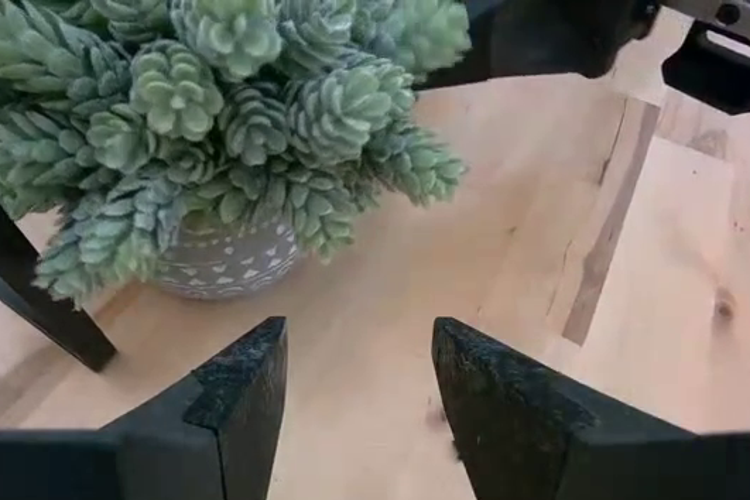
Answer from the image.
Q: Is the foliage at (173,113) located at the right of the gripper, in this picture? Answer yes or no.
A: No
